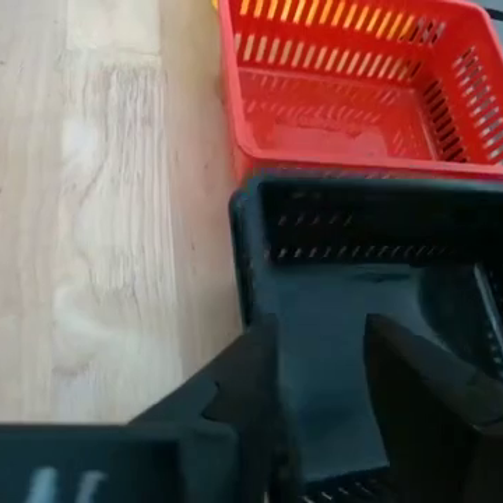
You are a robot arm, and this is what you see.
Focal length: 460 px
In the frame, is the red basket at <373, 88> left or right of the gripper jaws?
right
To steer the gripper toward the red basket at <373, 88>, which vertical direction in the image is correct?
up
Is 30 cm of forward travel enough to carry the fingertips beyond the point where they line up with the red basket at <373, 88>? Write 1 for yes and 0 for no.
1
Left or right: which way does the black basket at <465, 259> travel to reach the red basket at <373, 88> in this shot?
left
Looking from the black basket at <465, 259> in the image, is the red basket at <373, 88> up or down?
up
